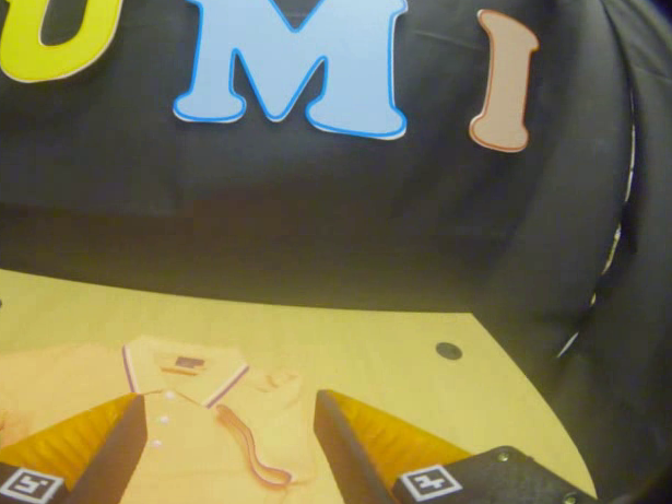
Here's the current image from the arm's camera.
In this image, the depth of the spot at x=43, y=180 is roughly 17 in.
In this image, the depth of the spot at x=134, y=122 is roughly 17 in.
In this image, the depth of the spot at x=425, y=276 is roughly 26 in.
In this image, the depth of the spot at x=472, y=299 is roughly 29 in.
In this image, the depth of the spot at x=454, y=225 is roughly 25 in.
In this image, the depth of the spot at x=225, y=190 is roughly 20 in.
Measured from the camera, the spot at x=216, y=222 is 21 in away.
